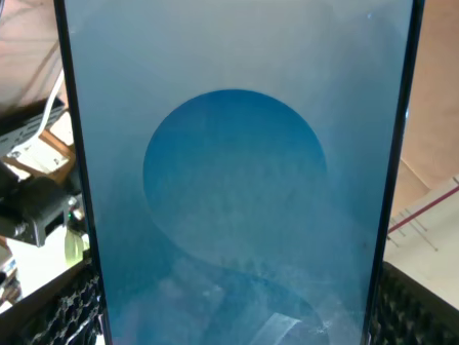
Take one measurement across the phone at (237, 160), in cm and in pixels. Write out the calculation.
Actual span ≈ 7.4 cm
Endpoints: (78, 160), (399, 160)
Span in pixels = 399 - 78 = 321 px
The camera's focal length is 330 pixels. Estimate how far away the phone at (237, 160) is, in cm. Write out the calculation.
Distance from the camera = focal length · actual span / span in pixels = 330 · 7.4 / 321 = 7.6 cm
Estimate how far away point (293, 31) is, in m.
0.067
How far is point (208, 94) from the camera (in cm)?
7.1
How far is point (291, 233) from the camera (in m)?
0.081
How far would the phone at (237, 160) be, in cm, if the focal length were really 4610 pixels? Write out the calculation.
Distance from the camera = focal length · actual span / span in pixels = 4610 · 7.4 / 321 = 106.3 cm
